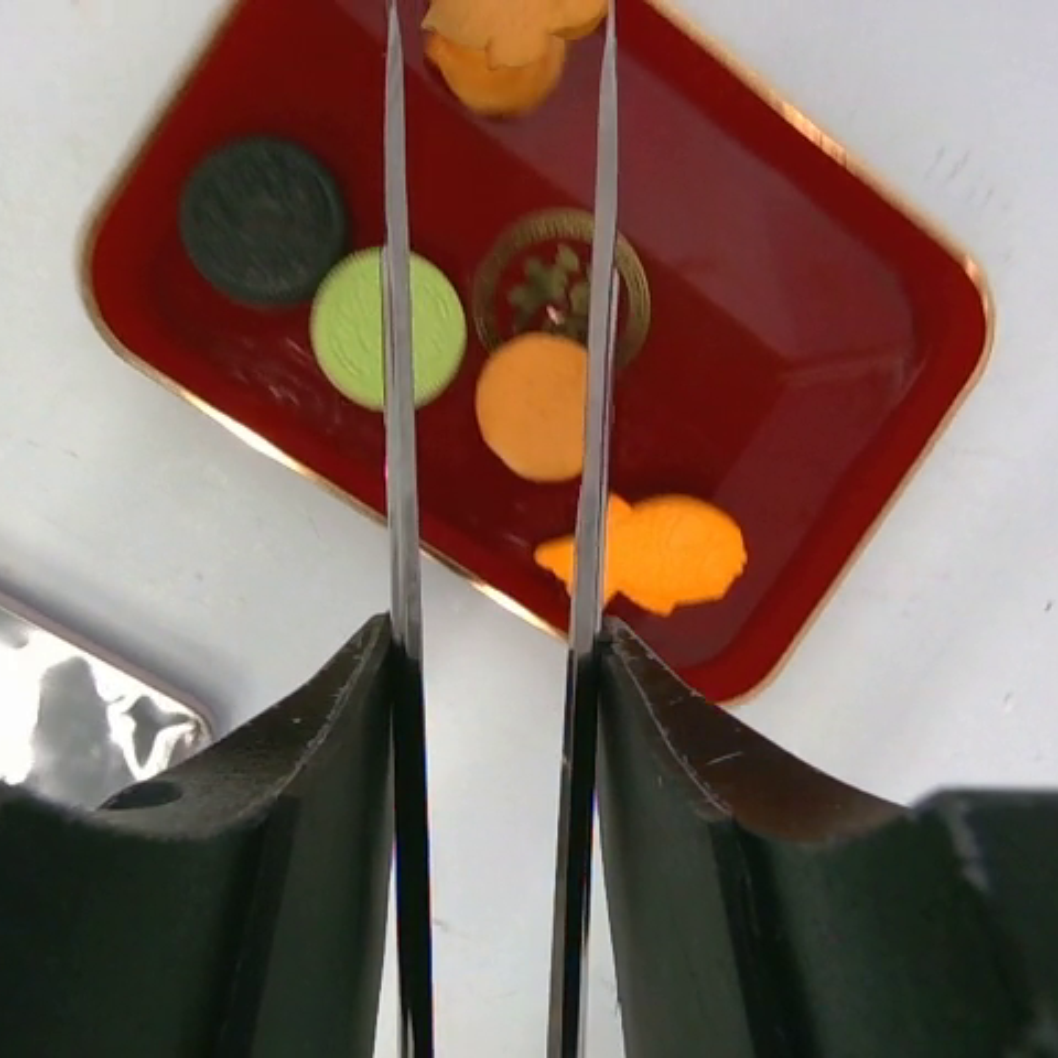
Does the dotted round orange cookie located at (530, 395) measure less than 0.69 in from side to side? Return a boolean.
False
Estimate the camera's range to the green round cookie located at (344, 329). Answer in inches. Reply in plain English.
The distance between the lens and the green round cookie located at (344, 329) is 9.7 in.
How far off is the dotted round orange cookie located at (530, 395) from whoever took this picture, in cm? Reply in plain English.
From the viewpoint of this photo, the dotted round orange cookie located at (530, 395) is 25.7 cm away.
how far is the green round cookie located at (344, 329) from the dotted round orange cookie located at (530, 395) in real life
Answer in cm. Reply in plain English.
The Euclidean distance from the dotted round orange cookie located at (530, 395) to the green round cookie located at (344, 329) measures 5.7 cm.
